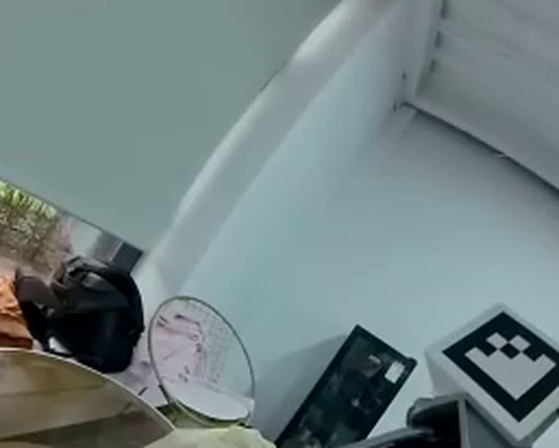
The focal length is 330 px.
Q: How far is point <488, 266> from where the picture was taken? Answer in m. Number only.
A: 2.062
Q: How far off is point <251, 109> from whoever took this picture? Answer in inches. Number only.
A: 59.1
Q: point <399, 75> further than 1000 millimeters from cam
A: yes
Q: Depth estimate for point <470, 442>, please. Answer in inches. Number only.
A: 4.2
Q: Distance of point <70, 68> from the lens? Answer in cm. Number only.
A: 76.5
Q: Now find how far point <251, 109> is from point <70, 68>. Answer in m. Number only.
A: 0.836
